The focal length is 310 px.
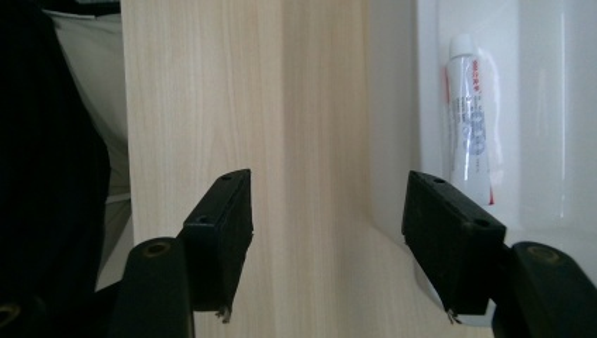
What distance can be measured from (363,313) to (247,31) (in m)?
0.24

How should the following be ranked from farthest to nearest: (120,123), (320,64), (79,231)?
(120,123), (79,231), (320,64)

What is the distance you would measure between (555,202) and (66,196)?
42.1 centimetres

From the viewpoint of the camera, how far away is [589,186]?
24.1 cm

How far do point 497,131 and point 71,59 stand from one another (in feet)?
1.30

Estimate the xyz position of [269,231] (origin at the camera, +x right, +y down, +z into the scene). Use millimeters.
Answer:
(-22, 49, 238)

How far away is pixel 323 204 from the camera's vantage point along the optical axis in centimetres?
23.9

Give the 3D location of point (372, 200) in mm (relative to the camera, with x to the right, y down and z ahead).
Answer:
(57, 24, 234)

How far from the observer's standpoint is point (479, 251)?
0.230 ft

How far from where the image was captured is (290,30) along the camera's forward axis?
23.7cm

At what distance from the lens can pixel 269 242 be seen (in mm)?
238

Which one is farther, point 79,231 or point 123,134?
point 123,134

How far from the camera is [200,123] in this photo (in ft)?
0.77

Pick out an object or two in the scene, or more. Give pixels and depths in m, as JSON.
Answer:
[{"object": "white toothpaste tube", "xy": [470, 127], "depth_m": 0.228}, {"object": "bin", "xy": [541, 106], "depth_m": 0.242}]

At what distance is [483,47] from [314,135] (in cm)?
15.2

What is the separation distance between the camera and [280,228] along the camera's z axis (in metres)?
0.24

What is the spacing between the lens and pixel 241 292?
0.24 metres
